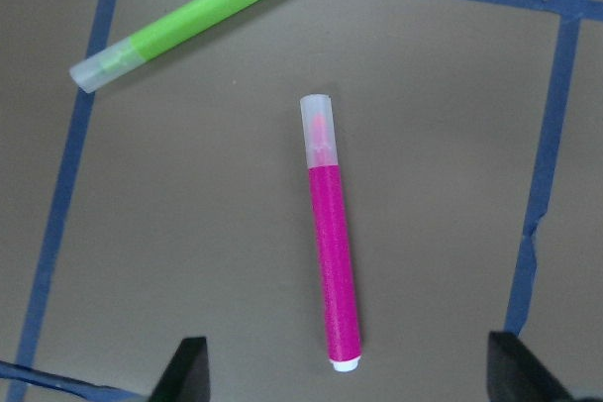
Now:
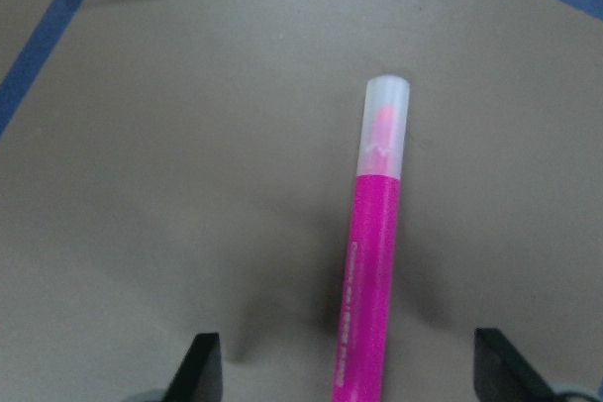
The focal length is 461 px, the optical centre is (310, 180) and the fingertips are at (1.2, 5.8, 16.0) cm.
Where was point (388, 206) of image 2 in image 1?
[332, 187]
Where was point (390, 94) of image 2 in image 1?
[316, 107]
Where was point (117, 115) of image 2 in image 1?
[139, 170]
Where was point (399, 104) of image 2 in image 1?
[324, 112]
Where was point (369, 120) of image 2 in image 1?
[306, 128]
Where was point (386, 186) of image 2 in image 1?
[327, 173]
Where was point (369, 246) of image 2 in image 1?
[325, 220]
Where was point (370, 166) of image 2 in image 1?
[313, 161]
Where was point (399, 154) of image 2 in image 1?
[333, 147]
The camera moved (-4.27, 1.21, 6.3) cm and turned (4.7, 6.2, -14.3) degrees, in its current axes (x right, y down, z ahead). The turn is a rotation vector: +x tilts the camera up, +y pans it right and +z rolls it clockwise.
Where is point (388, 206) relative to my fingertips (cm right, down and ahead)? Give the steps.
Match in image 1: (332, 187)
Lens distortion: small
With the camera's turn undone = (332, 187) rotated by (-4.7, -6.2, 14.3) degrees = (275, 224)
Disparity in x = 275 - 388 = -113 px
Pixels from centre = 275 - 310 = -35 px
Depth = (focal length × move right - pixels from centre × move ahead) / disparity = (461 × (-4.27) - (-35) × 6.3) / (-113) = (-1968.47 - (-220.5)) / (-113) = -1747.97 / (-113) = 15.5 cm
Right of the camera = (x - centre x) × depth / focal length = (388 - 310) × 15.5 / 461 = 2.6 cm
Down from the camera = (y - centre y) × depth / focal length = (206 - 180) × 15.5 / 461 = 0.9 cm
Offset = (right, down, depth) - fingertips = (2.6, 0.9, 15.5) - (1.2, 5.8, 16.0) = (1.4, -4.9, -0.5) cm
Would the fingertips close on that exact spot? no
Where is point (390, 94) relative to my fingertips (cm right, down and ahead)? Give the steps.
Match in image 1: (316, 107)
Lens distortion: small
With the camera's turn undone = (316, 107) rotated by (-4.7, -6.2, 14.3) degrees = (280, 142)
Disparity in x = 280 - 390 = -110 px
Pixels from centre = 280 - 310 = -30 px
Depth = (focal length × move right - pixels from centre × move ahead) / disparity = (461 × (-4.27) - (-30) × 6.3) / (-110) = (-1968.47 - (-189)) / (-110) = -1779.47 / (-110) = 16.2 cm
Right of the camera = (x - centre x) × depth / focal length = (390 - 310) × 16.2 / 461 = 2.8 cm
Down from the camera = (y - centre y) × depth / focal length = (94 - 180) × 16.2 / 461 = -3.0 cm
Offset = (right, down, depth) - fingertips = (2.8, -3.0, 16.2) - (1.2, 5.8, 16.0) = (1.6, -8.8, 0.2) cm
Would the fingertips close on that exact spot? no
